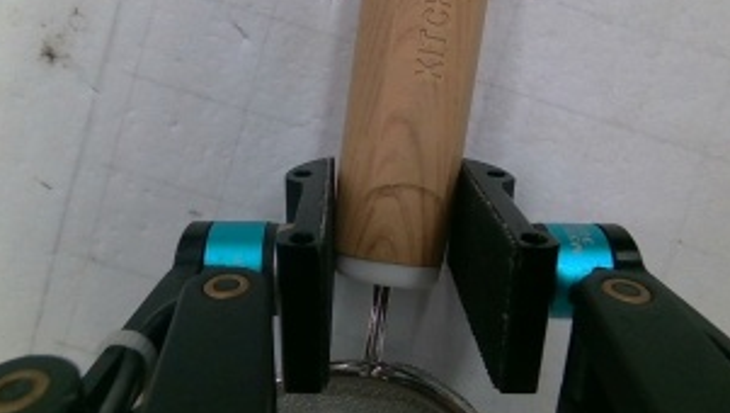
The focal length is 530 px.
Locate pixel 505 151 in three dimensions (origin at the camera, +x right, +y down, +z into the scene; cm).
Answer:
(2.9, -1.1, 10.9)

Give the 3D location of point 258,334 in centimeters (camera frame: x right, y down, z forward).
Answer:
(-1.2, 1.4, 5.8)

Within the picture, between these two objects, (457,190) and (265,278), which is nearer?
(265,278)

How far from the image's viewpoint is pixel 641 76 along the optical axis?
0.11 meters

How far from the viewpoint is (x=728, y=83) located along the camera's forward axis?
110 mm

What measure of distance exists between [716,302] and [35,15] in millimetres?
153

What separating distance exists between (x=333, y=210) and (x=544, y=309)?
0.04 m

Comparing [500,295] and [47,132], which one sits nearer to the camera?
[500,295]

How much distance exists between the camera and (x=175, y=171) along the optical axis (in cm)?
10.6

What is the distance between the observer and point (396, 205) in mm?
84

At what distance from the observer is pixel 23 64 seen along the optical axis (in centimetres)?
10.2

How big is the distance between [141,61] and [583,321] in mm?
92

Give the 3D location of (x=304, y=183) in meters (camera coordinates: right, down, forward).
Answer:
(-0.010, -0.004, 0.084)

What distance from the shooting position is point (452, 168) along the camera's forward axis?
87 mm

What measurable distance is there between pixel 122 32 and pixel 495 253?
8.4 centimetres

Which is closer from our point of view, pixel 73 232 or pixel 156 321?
pixel 156 321

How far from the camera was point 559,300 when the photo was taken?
0.239 ft

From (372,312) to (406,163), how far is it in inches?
1.13

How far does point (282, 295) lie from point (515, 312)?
0.03 m

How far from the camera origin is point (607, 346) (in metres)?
0.06

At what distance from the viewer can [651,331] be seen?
0.06m
